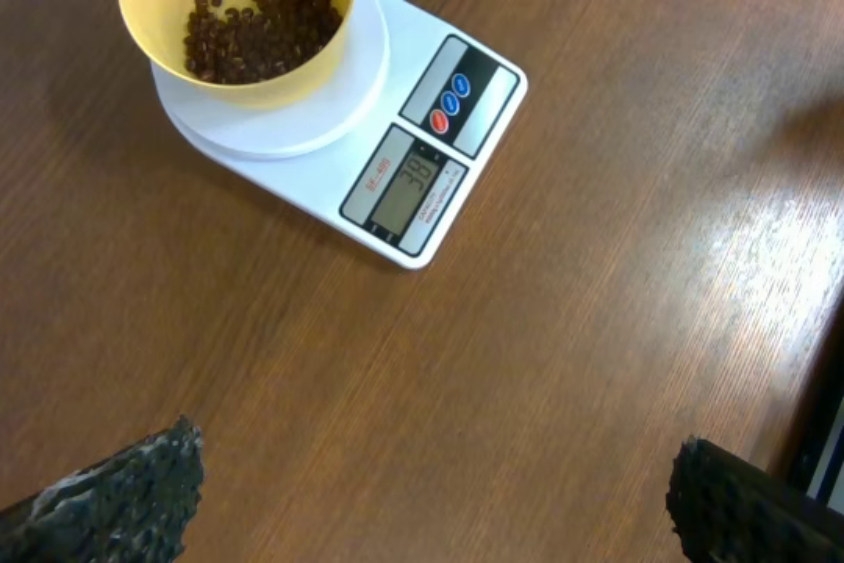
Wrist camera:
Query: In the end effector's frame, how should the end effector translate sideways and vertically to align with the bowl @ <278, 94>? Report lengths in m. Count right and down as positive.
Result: -0.088, -0.044
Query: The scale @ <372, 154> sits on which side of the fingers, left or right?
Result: left
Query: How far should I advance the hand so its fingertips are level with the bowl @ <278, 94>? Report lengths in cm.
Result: 21.4
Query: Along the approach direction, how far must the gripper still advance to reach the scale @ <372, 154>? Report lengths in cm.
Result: 24.3
